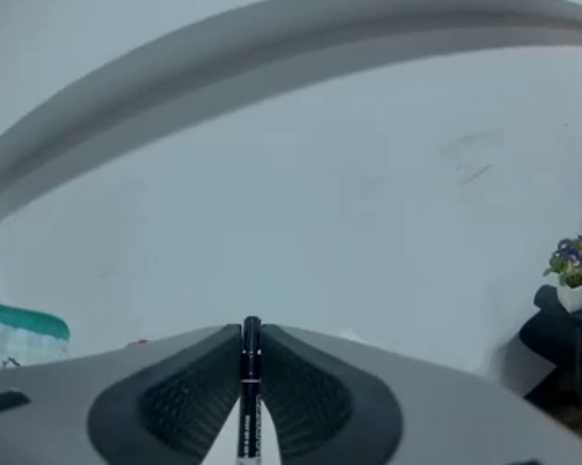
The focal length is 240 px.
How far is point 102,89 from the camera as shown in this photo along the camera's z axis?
434 millimetres

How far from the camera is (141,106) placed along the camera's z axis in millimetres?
531

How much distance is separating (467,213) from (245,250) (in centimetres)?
60.9

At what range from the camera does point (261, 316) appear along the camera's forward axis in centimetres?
58.8

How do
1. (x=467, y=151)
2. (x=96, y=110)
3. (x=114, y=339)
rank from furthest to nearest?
1. (x=467, y=151)
2. (x=114, y=339)
3. (x=96, y=110)

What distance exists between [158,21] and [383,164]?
0.638 metres

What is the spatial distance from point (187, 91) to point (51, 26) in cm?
47.2

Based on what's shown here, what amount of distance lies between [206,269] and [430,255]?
569 millimetres

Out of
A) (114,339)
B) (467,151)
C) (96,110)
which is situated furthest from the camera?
(467,151)

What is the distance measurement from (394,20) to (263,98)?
1.656 ft

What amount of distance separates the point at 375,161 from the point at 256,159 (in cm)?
29.7

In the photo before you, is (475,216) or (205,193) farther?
(475,216)

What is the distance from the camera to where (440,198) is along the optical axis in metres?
0.616

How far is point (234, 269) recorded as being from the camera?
57.9cm

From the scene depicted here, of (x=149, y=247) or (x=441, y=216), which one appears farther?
(x=441, y=216)

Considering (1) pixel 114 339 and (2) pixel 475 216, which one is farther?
(2) pixel 475 216

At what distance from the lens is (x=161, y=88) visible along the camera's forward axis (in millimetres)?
532

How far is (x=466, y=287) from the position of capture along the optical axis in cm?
62.8

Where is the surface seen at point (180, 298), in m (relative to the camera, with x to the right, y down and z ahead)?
(-0.272, 0.174, 0.572)

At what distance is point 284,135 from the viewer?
1.877ft

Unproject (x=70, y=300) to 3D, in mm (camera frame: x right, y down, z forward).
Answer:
(-636, 226, 545)

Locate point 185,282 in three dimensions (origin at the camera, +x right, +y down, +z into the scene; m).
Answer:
(-0.258, 0.131, 0.571)

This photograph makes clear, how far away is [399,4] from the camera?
514mm
